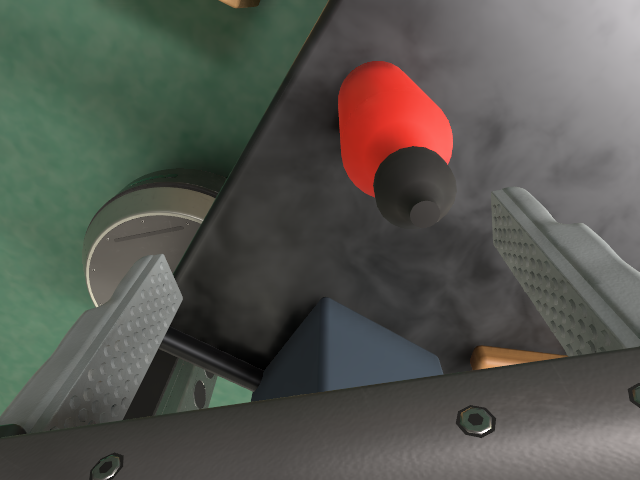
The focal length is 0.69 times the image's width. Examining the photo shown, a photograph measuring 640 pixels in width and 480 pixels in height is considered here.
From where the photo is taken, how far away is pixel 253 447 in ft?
0.195

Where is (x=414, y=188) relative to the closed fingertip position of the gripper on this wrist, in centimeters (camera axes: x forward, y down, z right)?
(3.0, -2.4, 3.7)

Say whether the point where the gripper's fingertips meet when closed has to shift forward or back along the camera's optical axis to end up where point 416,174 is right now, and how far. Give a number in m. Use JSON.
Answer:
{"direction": "forward", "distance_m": 0.033}

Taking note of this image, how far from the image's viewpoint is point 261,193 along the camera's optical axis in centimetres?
42.2

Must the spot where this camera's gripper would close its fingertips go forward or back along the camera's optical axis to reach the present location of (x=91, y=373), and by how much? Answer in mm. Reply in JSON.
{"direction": "back", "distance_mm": 46}

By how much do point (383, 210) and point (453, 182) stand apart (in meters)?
0.032

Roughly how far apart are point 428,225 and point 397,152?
3.9 cm

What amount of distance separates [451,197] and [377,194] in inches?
1.27

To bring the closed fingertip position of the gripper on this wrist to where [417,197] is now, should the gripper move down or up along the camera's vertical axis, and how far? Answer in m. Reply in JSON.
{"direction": "up", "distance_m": 0.020}

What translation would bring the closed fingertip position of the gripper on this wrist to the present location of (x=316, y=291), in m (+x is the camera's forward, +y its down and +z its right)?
(0.322, 0.052, -0.006)

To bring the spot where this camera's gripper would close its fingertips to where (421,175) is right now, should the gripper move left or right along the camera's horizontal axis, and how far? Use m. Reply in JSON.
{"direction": "right", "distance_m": 0.040}

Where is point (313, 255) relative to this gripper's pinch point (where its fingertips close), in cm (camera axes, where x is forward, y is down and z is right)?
(30.1, 1.3, -0.9)

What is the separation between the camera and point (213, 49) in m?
1.151

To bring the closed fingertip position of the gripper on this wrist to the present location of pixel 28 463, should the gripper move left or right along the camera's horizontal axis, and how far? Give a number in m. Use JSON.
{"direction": "left", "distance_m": 0.045}

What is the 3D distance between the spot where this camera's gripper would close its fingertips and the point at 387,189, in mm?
54

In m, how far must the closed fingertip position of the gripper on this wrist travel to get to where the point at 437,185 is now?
0.063

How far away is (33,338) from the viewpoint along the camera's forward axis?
1.634 metres

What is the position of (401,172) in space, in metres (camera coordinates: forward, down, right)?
(0.188, -0.029, 0.035)

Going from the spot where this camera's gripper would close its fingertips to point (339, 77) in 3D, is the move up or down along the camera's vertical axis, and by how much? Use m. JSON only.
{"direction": "up", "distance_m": 0.139}

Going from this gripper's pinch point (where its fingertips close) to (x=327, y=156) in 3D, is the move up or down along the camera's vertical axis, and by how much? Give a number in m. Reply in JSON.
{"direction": "up", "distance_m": 0.079}
